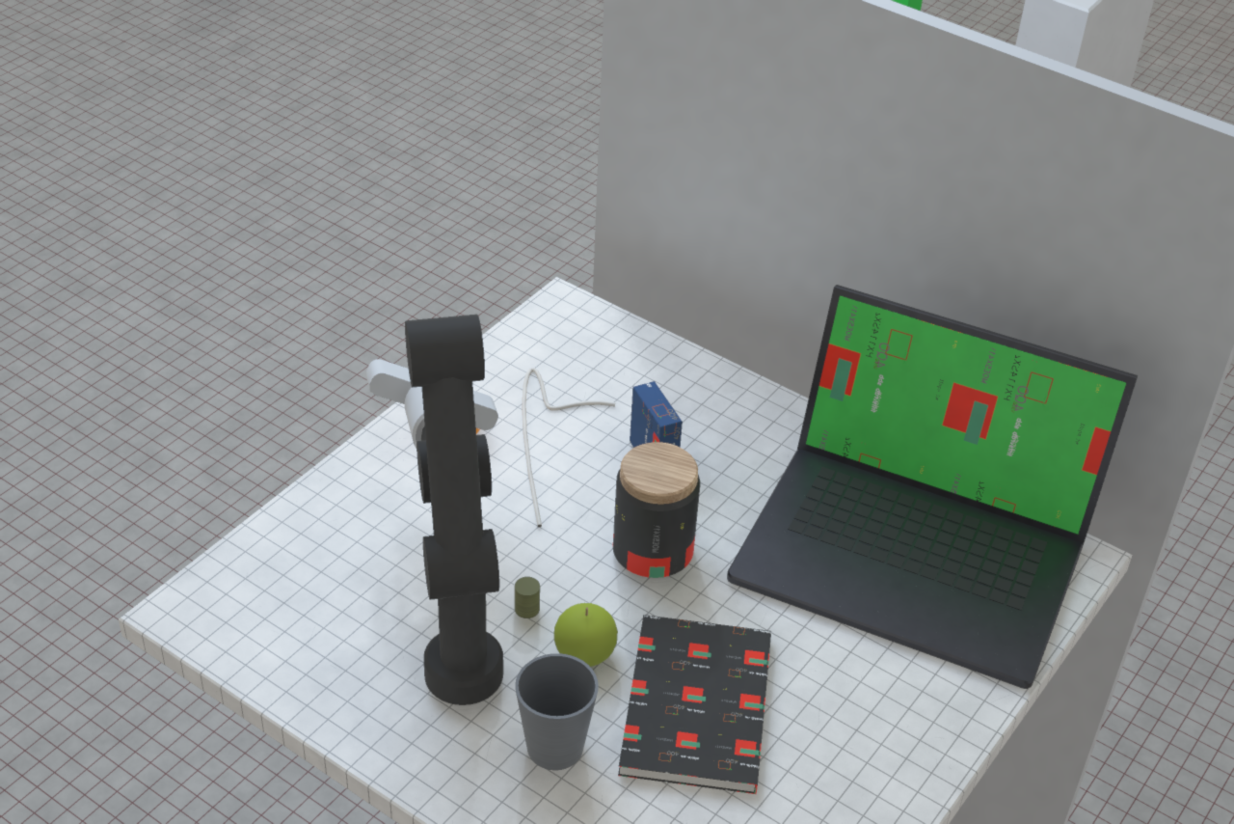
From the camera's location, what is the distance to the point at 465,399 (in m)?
1.596

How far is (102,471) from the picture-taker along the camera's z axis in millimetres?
3275

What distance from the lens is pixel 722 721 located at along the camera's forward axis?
5.662 feet

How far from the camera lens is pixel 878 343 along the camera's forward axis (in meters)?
1.940

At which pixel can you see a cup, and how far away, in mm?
(555, 696), 1707 mm

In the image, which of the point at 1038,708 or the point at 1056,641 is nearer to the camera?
the point at 1056,641

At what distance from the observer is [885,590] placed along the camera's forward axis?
1869mm

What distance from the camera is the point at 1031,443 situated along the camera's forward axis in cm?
191.3

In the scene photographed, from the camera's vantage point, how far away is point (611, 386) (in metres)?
2.116

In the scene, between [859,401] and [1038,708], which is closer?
[859,401]

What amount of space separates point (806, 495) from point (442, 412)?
0.538m

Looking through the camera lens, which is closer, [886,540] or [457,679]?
[457,679]

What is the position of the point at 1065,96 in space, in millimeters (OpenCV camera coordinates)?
(459, -323, 1797)

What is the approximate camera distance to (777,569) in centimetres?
188.5

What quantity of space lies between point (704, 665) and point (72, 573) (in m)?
1.670

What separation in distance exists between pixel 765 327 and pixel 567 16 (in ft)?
8.409

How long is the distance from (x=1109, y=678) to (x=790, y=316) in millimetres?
604

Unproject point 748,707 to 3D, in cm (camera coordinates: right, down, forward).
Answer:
(13.0, 29.2, 174.0)
